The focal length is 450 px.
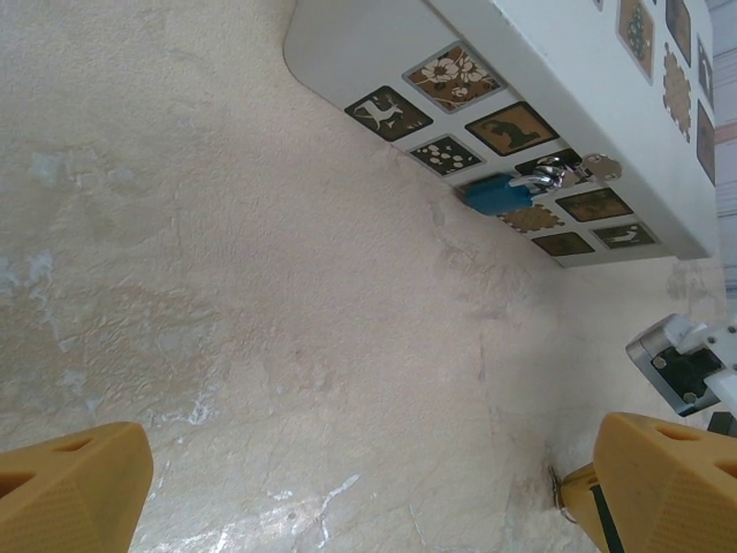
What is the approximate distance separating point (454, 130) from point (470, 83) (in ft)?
0.10

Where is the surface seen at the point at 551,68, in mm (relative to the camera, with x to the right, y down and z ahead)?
(61, -67, 146)

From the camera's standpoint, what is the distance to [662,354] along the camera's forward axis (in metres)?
0.21

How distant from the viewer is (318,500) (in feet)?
0.55

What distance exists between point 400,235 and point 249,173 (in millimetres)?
77

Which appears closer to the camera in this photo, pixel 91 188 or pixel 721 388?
pixel 91 188

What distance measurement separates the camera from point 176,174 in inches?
5.81

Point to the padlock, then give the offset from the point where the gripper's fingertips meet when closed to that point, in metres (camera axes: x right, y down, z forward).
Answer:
[502,194], offset (0.066, -0.073, 0.123)

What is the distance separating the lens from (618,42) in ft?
0.60

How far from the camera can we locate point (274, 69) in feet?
0.58

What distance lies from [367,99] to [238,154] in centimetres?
5.8

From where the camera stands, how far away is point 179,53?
5.98 inches

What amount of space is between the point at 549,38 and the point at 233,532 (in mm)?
194

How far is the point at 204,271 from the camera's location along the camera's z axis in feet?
0.49

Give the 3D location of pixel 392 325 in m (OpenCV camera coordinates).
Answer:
(0.013, 0.023, 0.201)

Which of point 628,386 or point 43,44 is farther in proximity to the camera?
point 628,386

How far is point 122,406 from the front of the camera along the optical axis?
13.1cm
